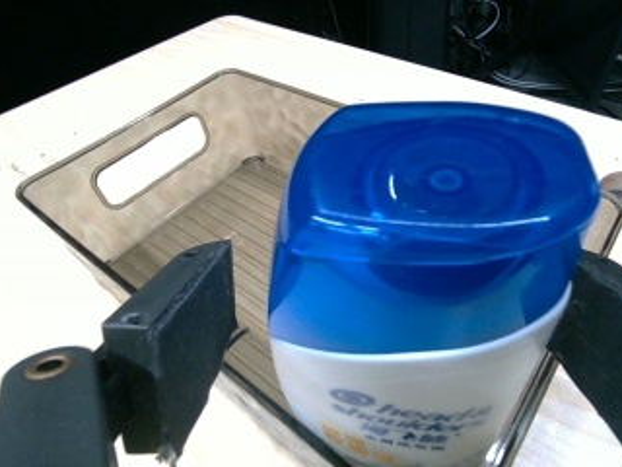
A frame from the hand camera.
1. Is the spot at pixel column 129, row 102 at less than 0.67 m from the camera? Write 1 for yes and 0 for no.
1
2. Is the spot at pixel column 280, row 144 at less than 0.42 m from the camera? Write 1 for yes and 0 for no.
1
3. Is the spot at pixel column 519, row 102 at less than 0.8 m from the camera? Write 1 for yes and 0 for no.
1
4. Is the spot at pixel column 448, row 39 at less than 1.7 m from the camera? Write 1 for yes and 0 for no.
1
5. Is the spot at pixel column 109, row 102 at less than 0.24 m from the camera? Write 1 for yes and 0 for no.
0
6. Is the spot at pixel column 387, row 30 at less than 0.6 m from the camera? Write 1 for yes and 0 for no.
0
